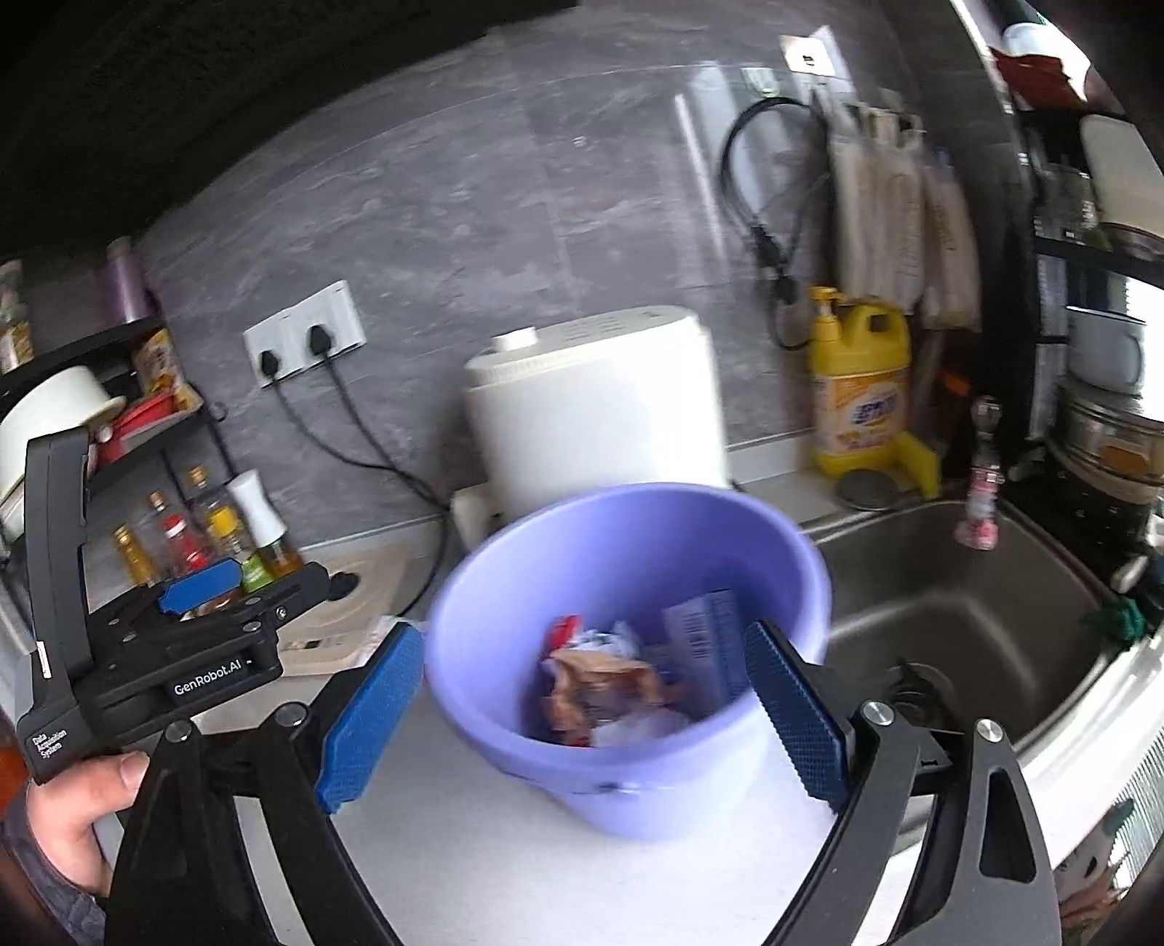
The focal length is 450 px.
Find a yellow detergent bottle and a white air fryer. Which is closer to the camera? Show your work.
Yellow detergent bottle: at (858, 356), depth ≈ 43.0 cm
White air fryer: at (612, 399), depth ≈ 29.4 cm
Depths: 29.4 < 43.0
Closer to the camera: white air fryer
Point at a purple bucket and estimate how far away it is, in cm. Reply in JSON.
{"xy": [624, 553], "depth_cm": 29.8}
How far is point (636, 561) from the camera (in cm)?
30.0
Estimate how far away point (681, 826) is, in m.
0.203
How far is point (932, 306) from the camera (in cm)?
39.4
